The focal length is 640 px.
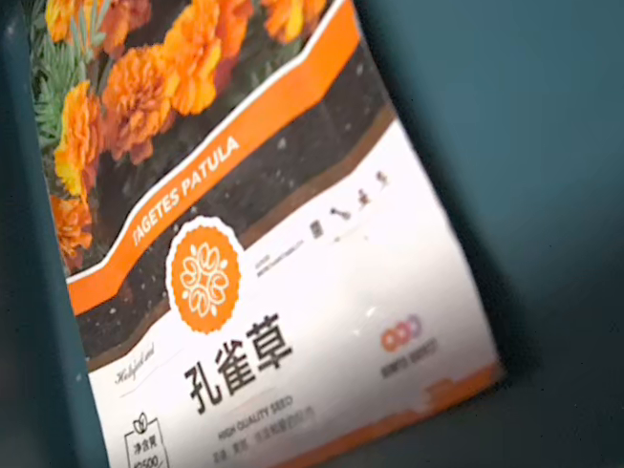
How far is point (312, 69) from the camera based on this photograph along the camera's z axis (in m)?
0.13

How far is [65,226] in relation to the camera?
17.7 centimetres

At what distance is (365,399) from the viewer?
11.3cm

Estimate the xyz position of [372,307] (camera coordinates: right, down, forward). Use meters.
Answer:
(0.010, 0.012, 0.112)

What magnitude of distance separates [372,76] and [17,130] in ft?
0.44

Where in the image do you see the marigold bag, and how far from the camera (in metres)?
[240,152], 0.136 metres

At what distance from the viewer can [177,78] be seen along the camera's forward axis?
15.1 cm

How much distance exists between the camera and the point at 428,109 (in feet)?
0.37

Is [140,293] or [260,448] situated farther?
[140,293]

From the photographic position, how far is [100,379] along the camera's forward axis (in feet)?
0.53

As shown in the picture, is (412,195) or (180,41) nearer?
(412,195)

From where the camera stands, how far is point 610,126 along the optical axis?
0.09 metres

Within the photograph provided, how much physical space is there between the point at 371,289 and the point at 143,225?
0.222 ft

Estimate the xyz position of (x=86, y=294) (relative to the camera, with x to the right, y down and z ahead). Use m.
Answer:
(-0.062, 0.016, 0.169)

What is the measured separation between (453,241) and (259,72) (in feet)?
0.18

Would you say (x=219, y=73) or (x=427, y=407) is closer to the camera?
(x=427, y=407)

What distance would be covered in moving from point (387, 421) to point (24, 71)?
16.1cm

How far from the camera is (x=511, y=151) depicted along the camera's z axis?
10.2 cm
